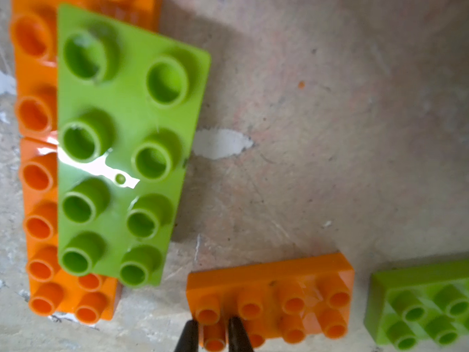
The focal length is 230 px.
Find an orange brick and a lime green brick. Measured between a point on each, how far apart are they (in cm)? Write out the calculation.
Orange brick: pixel (288, 298), depth ≈ 8.4 cm
Lime green brick: pixel (132, 77), depth ≈ 5.0 cm
Offset across the image ≈ 7.4 cm
Depth offset = 8.4 - 5.0 = 3.4 cm
Distance = √(offset across the image² + depth offset²) = √(7.4² + 3.4²) = 8.1 cm
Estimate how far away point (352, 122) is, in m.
0.072
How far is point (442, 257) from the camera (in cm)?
9.4
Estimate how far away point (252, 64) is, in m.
0.066
